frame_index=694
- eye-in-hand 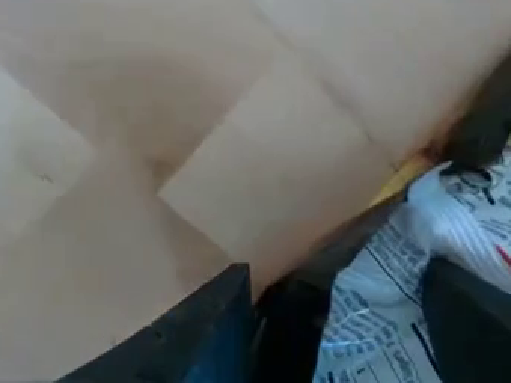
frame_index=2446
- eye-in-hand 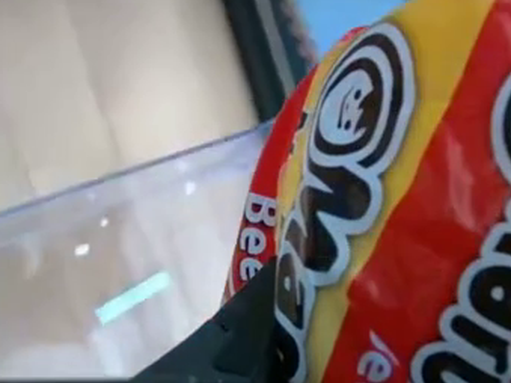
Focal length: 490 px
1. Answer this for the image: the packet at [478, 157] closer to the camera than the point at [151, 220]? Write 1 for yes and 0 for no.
1
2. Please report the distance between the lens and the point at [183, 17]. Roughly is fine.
Roughly 330 millimeters from the viewpoint.
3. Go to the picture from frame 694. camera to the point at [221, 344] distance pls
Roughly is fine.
76 millimeters, roughly.
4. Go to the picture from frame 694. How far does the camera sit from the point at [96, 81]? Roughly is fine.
107 millimeters.
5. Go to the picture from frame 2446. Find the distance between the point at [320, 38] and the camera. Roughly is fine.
Roughly 370 millimeters.
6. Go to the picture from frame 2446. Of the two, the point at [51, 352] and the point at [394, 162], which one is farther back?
My answer is the point at [51, 352].
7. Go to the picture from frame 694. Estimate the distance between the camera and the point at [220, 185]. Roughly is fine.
116 millimeters.
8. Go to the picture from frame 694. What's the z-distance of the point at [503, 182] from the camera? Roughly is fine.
Roughly 98 millimeters.
